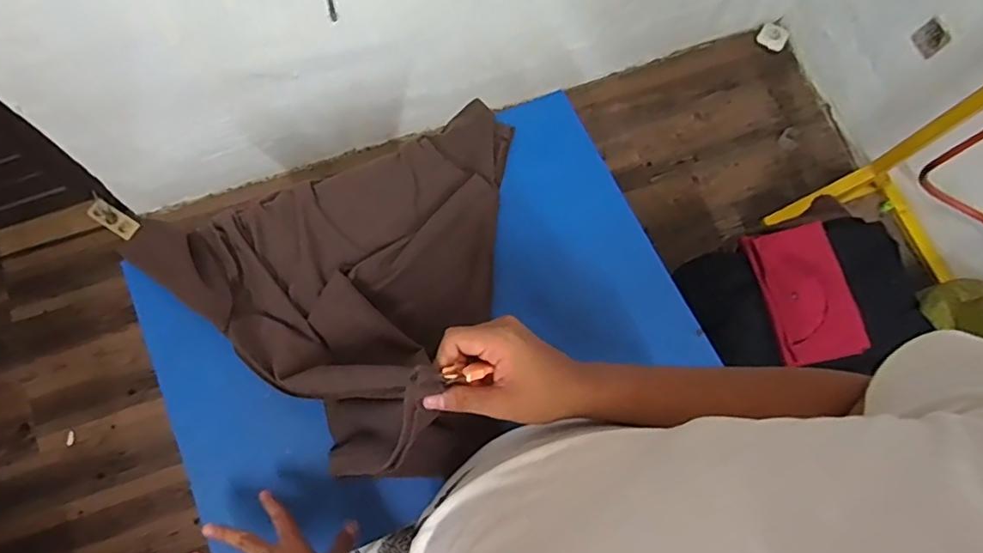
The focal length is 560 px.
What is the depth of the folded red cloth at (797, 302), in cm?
101.3
